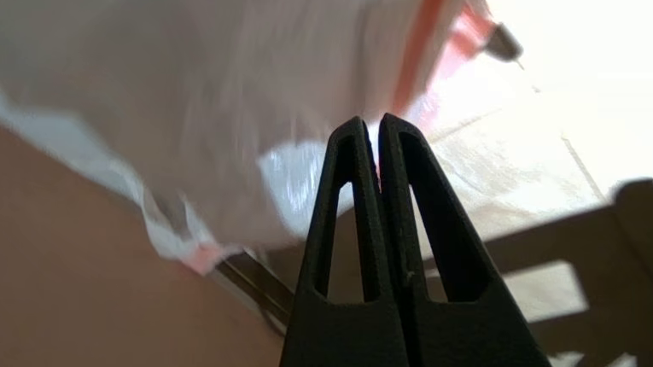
How far back from the lens is the point at (640, 336), in centimeters? Number only.
50.9
what's the real distance the point at (503, 156) to the point at (10, 212)
(Unit: centimeters) Number only.
35.2
Which of these is closer to the viewer: the point at (10, 212) or the point at (507, 183)?
point at (10, 212)
What depth would a depth sensor at the camera report for the point at (503, 156), in centimeters? Number only.
43.2
need distance the point at (640, 336) to the point at (555, 158)
(Unit: centimeters) Number only.
21.0
